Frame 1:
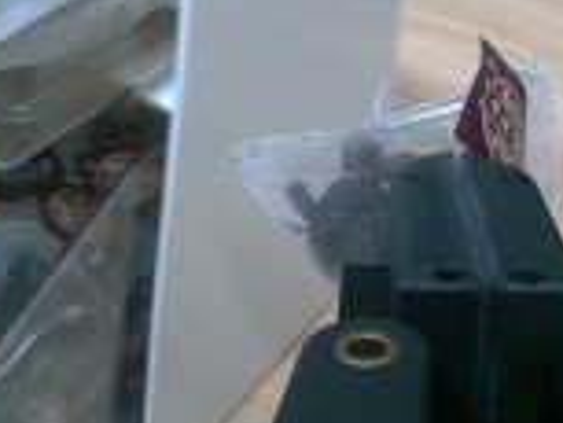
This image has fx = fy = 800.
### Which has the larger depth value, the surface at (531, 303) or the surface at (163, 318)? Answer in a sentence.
That's the surface at (163, 318).

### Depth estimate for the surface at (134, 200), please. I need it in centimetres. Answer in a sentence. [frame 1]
It's 18.3 centimetres away.

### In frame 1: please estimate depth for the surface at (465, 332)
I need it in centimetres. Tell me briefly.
Maybe 8.0 centimetres.

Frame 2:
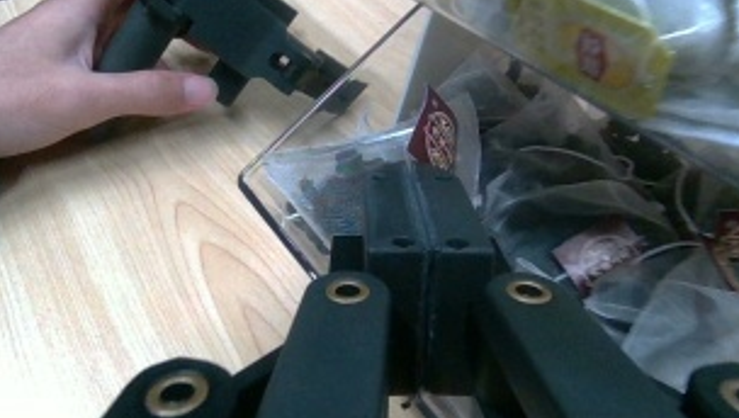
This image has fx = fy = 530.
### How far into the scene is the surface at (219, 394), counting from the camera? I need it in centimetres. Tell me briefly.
5.7 centimetres.

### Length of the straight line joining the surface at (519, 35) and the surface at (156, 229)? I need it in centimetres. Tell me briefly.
Straight line: 19.4 centimetres.

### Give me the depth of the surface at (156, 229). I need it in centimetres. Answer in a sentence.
Its depth is about 24.4 centimetres.

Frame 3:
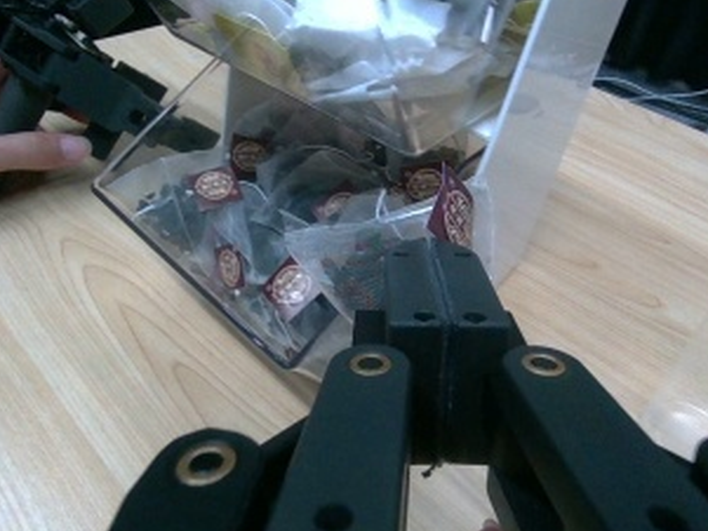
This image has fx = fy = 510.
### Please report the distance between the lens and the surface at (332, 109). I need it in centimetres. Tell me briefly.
16.0 centimetres or so.

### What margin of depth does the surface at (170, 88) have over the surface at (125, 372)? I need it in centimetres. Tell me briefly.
Just about 20.5 centimetres.

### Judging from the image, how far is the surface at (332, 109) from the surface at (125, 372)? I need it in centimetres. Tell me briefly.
Somewhere around 16.6 centimetres.

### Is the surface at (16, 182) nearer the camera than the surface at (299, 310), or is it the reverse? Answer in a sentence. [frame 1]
The surface at (16, 182) is the nearer one.

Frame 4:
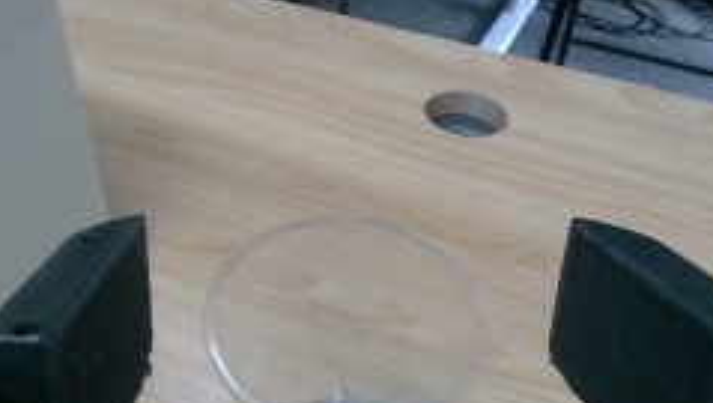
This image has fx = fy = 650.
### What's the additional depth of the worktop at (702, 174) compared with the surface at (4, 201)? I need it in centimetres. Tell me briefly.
Roughly 17.5 centimetres farther from the camera.

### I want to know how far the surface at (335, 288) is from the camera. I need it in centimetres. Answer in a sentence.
The depth is 19.8 centimetres.

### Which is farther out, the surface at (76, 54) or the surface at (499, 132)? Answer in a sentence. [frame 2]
The surface at (76, 54) is the farther one.

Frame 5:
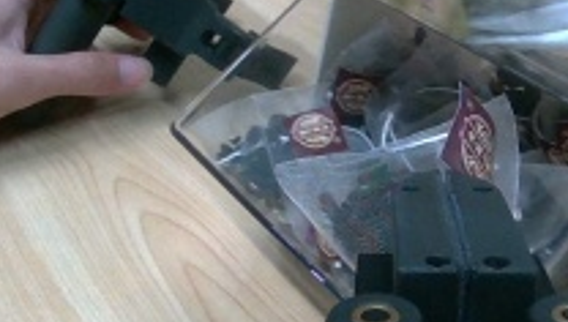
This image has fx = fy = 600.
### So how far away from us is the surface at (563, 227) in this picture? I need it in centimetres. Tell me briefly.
15.5 centimetres, roughly.

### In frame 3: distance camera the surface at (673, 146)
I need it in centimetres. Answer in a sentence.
It's roughly 43.2 centimetres from the lens.

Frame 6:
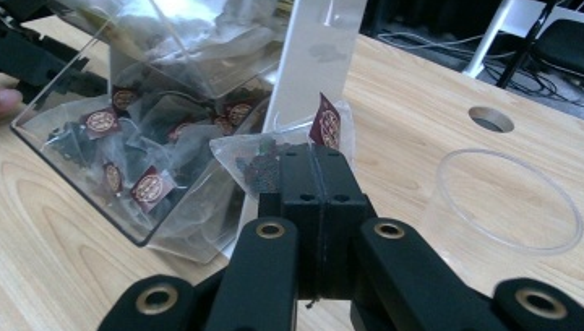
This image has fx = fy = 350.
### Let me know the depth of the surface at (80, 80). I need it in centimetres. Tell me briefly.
About 22.7 centimetres from the camera.

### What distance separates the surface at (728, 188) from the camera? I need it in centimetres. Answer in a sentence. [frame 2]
It's roughly 13.5 centimetres from the lens.

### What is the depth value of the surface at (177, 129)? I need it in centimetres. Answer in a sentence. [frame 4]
I'd estimate 37.4 centimetres.

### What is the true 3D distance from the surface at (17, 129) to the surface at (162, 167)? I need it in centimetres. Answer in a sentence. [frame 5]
It's about 8.7 centimetres.

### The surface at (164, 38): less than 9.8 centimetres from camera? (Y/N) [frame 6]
N.

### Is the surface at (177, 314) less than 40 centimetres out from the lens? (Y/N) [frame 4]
Y.

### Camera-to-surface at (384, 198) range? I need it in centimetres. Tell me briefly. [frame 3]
Somewhere near 19.6 centimetres.

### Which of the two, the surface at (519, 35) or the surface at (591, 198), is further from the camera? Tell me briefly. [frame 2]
The surface at (591, 198), by depth.

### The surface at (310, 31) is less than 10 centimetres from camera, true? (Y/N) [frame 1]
N.

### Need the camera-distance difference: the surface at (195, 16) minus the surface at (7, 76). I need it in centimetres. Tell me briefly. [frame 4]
Just about 29.7 centimetres.

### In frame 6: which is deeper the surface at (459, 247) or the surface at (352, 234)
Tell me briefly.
The surface at (459, 247), by depth.

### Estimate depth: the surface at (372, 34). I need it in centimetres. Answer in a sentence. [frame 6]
That's 172.7 centimetres.

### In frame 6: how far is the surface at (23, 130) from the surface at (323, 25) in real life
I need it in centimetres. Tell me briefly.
Estimated: 19.0 centimetres.

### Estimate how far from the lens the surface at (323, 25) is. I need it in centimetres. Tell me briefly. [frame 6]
Roughly 18.9 centimetres from the viewpoint.

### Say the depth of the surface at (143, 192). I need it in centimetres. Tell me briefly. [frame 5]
Looks like 30.6 centimetres.

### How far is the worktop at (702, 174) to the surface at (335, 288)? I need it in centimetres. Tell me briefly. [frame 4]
Somewhere around 26.8 centimetres.

